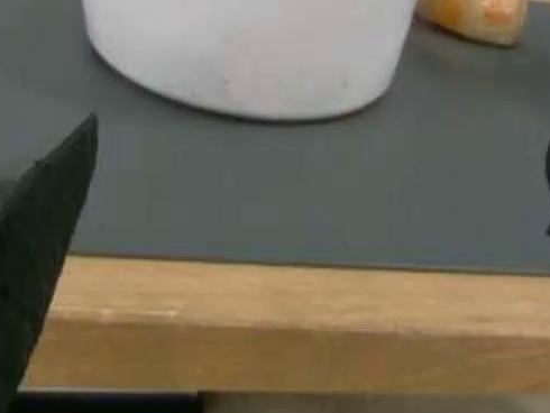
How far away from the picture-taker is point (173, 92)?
27.6 cm

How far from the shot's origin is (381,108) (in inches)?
12.68

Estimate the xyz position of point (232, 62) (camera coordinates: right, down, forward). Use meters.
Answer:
(-0.020, -0.053, 0.263)

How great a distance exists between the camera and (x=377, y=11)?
0.895 ft

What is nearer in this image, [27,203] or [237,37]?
[27,203]

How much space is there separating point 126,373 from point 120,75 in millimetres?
152

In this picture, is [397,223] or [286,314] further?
[397,223]

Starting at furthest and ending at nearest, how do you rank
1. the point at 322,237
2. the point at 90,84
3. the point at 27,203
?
the point at 90,84 → the point at 322,237 → the point at 27,203

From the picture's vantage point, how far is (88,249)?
19.7cm

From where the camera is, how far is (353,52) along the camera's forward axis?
0.279 m

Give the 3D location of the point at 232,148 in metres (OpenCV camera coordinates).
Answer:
(-0.020, -0.022, 0.264)

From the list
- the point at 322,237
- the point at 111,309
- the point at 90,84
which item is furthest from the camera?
the point at 90,84

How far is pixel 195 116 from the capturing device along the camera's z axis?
280mm

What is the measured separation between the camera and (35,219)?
0.095 m

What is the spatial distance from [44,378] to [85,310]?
2.2 cm

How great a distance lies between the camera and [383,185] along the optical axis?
26.0 centimetres

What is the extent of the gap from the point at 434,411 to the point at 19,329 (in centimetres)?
127.1

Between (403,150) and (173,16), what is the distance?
0.428 ft

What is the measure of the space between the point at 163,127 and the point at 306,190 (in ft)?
0.249

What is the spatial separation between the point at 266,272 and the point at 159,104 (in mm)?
112

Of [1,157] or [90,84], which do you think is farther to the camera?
[90,84]

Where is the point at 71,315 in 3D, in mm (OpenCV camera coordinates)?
(-66, 26, 178)

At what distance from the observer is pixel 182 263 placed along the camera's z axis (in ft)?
0.663
